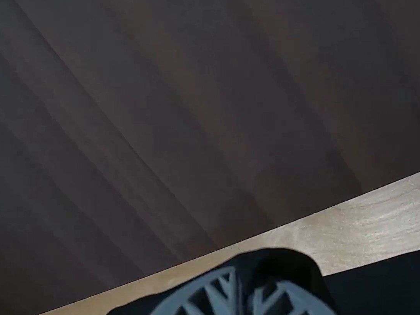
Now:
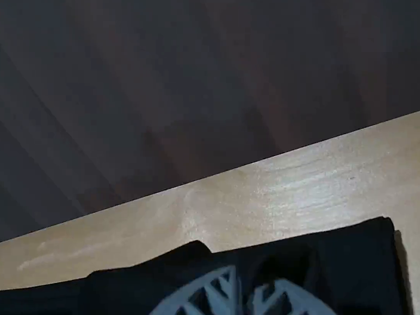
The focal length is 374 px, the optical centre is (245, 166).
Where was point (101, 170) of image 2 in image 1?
[198, 219]
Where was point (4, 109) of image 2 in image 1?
[111, 170]
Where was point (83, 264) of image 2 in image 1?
hidden
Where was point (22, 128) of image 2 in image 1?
[128, 185]
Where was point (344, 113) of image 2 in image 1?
out of view
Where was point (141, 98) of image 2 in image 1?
[231, 151]
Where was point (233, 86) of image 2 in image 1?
[314, 132]
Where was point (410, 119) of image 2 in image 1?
out of view
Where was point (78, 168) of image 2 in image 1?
[178, 218]
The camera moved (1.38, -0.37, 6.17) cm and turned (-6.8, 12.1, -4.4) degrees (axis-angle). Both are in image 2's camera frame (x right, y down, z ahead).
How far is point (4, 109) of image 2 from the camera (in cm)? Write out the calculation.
Match in image 1: (111, 170)
Lens distortion: too large to triangulate
Depth by eye ≈ 91.8 cm
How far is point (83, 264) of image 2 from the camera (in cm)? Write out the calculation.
Match in image 1: hidden, so can't triangulate
Depth by eye ≈ 28.5 cm
